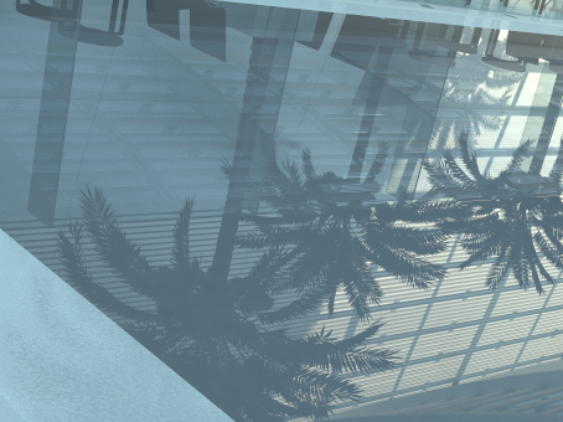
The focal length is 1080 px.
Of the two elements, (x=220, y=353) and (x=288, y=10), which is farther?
(x=288, y=10)

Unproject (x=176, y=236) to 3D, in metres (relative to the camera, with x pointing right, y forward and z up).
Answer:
(-0.41, 4.29, -0.10)

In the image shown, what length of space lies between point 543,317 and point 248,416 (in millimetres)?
1725

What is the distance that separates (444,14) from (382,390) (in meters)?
10.6

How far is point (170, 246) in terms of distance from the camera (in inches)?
164

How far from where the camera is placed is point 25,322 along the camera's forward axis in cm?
327

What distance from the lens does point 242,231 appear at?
4512mm

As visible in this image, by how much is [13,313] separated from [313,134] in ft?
10.8

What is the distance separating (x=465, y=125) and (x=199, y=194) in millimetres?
3187

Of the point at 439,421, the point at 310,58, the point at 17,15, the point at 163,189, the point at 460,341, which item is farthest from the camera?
the point at 310,58

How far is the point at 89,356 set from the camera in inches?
124

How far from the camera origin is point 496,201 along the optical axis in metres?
5.83

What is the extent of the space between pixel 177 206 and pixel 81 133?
0.97 meters

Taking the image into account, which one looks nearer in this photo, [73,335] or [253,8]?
[73,335]

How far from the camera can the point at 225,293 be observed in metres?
3.85

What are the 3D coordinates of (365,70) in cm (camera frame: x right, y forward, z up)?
(67, 875, 111)

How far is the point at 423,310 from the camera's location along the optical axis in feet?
13.4

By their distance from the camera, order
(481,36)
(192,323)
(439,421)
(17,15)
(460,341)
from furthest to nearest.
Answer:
1. (481,36)
2. (17,15)
3. (460,341)
4. (192,323)
5. (439,421)

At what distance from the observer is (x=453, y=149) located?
6782 mm

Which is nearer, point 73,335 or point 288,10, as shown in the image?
point 73,335

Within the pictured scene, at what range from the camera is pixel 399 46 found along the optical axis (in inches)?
407

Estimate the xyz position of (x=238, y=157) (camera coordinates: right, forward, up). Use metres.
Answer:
(-0.22, 5.57, 0.27)

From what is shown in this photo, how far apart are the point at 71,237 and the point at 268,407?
50.3 inches
